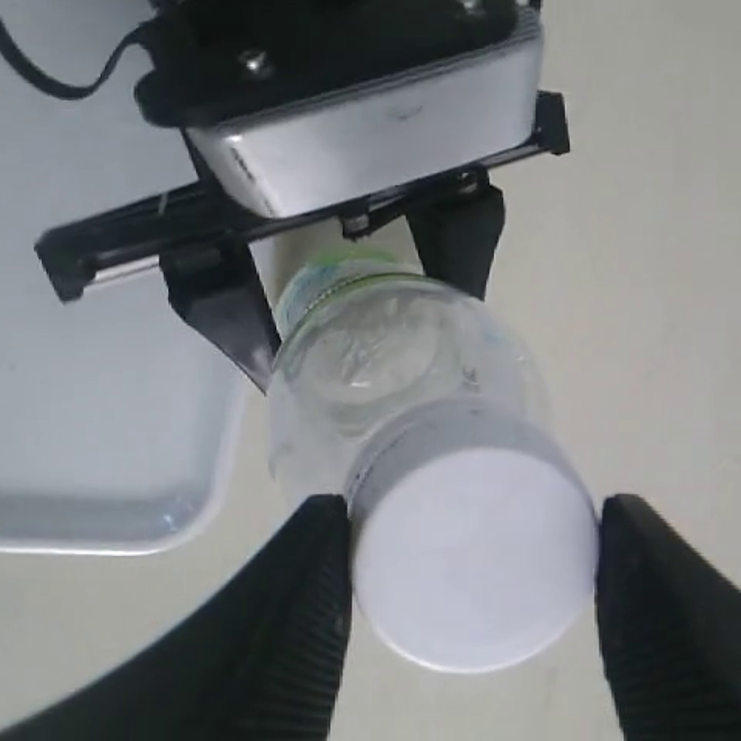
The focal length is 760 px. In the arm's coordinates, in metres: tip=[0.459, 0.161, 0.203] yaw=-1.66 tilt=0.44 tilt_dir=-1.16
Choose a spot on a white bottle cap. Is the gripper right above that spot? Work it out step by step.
White bottle cap: at (470, 564)
Going straight down, the gripper lands at: (262, 341)
Offset right in the image ≈ -0.011 m, after correcting for the viewing angle (in raw pixels, the point is right of the landing spot)
Offset up in the image ≈ 0.009 m, after correcting for the viewing angle (in raw pixels, the point is below the landing spot)
Image right, in the arm's axes = (cos(yaw), sin(yaw)) = (cos(-1.66), sin(-1.66)) = (-0.089, -0.996)
Image up, in the arm's axes = (-sin(yaw), cos(yaw)) = (0.996, -0.089)
Move = offset right × image right + offset up × image up = -0.011 × (-0.089, -0.996) + 0.009 × (0.996, -0.089) = (0.010, 0.010) m
New position = tip + move = (0.459, 0.161) + (0.010, 0.010) = (0.469, 0.171) m
Distance to move = √(0.010² + 0.010²) = 0.014 m
Lined up (within 0.02 m)? 0.014 < 0.02, so yes
